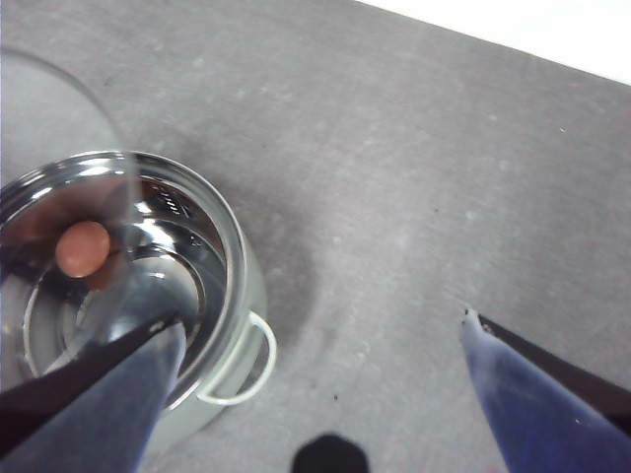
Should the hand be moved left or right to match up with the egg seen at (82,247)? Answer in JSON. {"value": "left"}
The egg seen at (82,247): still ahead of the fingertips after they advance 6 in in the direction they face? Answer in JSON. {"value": true}
